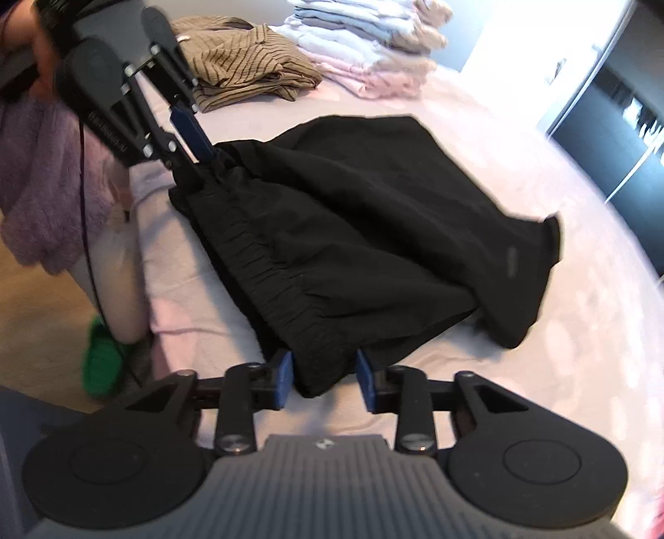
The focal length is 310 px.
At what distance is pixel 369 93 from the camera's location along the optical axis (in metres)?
0.43

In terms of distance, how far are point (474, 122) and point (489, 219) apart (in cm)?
46.8

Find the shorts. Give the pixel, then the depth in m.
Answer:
[352, 233], 0.198 m

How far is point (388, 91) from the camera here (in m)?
0.45

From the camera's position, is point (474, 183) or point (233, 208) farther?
point (474, 183)

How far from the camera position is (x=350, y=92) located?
1.399 ft

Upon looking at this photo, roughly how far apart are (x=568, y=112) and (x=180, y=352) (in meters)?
2.52

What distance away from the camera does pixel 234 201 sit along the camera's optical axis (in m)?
0.19

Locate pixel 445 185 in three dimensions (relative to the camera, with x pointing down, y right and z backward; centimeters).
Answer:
(-10.8, 13.3, -33.3)

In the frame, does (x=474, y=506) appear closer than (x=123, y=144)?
Yes

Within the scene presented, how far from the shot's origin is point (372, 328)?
0.17 m

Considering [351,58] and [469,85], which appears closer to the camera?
[351,58]

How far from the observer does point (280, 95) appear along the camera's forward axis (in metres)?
0.35

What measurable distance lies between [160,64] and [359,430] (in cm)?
27.2

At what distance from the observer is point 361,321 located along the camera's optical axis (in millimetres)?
169

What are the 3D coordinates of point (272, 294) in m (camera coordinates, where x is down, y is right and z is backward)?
(0.008, -0.032, -0.163)

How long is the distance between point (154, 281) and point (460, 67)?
260.6cm

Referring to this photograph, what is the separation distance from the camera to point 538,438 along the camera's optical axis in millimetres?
48
